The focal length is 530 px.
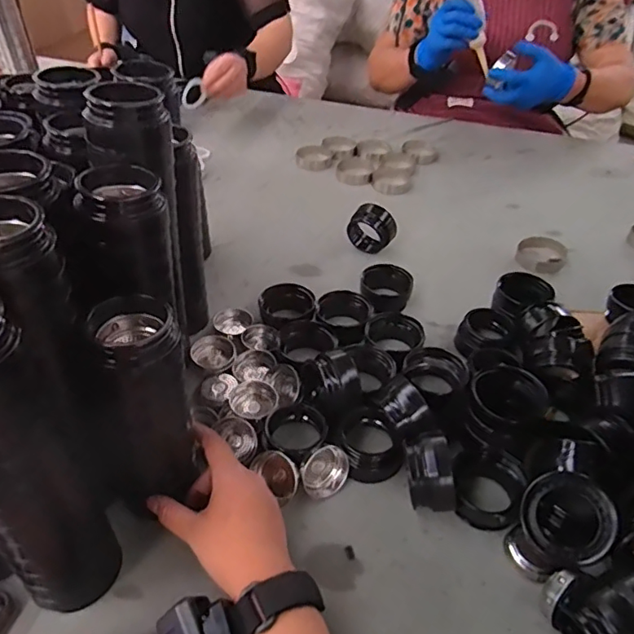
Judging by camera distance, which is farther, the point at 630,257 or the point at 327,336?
the point at 630,257

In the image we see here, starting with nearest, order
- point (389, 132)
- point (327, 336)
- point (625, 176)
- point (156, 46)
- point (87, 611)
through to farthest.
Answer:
point (87, 611) < point (327, 336) < point (625, 176) < point (389, 132) < point (156, 46)

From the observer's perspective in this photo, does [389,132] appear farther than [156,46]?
No

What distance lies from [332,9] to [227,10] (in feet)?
4.538

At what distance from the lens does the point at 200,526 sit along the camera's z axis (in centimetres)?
38.2

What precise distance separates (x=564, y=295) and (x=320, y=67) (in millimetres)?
2123

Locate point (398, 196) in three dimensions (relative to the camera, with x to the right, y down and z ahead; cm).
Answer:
(13.4, -19.9, 87.8)

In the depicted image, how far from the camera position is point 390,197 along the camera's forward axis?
0.873 meters

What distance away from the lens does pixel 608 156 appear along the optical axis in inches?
39.66

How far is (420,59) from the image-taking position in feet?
3.379

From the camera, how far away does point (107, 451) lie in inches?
15.01

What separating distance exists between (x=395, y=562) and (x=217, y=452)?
16.4 cm

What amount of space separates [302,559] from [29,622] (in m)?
0.198

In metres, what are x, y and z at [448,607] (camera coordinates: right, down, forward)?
(0.097, 0.215, 0.393)

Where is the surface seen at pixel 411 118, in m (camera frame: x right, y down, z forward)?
(0.202, -0.426, 1.140)

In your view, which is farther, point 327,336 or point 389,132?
point 389,132

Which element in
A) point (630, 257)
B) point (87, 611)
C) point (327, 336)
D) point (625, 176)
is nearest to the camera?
point (87, 611)

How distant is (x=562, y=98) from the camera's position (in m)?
0.991

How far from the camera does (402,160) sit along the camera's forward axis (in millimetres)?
958

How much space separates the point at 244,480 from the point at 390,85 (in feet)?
3.283

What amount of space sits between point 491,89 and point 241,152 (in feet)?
1.564

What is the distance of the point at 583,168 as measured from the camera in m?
0.976

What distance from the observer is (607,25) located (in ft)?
3.411
